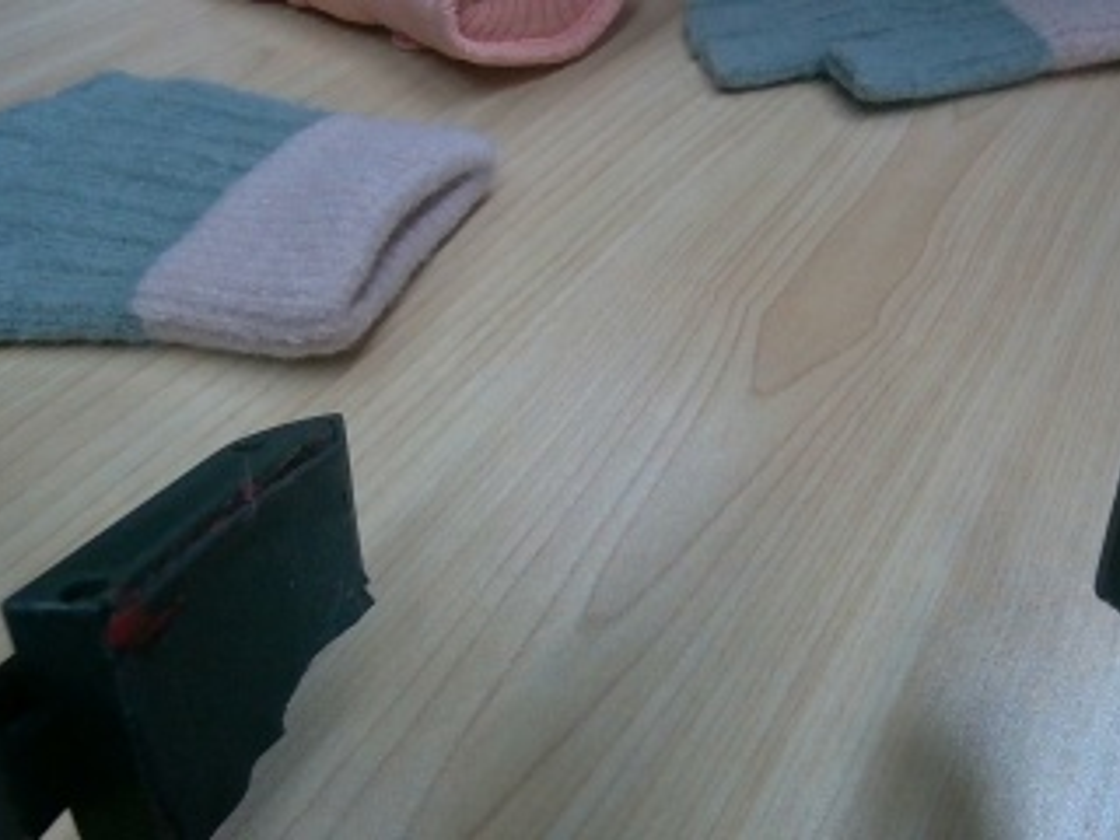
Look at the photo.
The pale pink cuff @ x=278, y=281 is roughly 7.6 cm across.
Comparing the pale pink cuff @ x=278, y=281 and the pink glove @ x=561, y=36, the more distant object is the pink glove.
